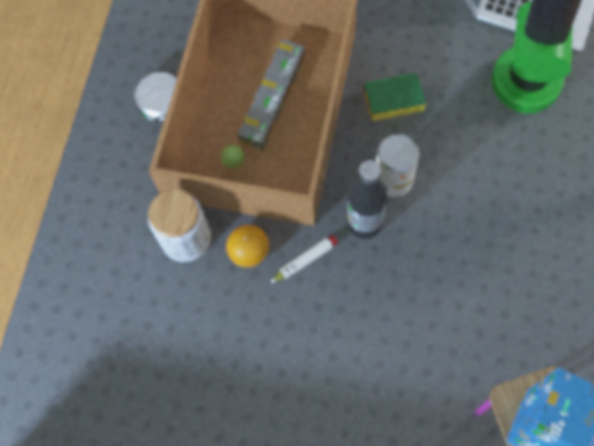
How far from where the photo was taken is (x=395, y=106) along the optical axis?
150.0cm

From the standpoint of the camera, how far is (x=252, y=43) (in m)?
1.582

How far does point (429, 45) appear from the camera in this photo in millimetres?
1571

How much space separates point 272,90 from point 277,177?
15.3cm

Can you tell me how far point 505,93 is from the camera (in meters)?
1.496

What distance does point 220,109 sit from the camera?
154.2cm

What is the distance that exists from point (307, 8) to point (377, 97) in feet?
0.663

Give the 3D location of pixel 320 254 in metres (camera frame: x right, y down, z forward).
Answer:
(0.038, 0.050, 1.439)

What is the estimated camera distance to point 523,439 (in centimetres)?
109.3

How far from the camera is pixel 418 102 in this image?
1500 mm

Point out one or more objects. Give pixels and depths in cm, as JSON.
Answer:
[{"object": "sponge", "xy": [395, 97], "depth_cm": 150.5}, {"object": "can", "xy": [156, 95], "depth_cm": 152.0}, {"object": "jar", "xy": [179, 225], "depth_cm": 133.7}]

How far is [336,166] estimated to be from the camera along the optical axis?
1501 millimetres

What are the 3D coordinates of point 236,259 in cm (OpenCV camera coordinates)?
(-9.5, 5.7, 140.9)
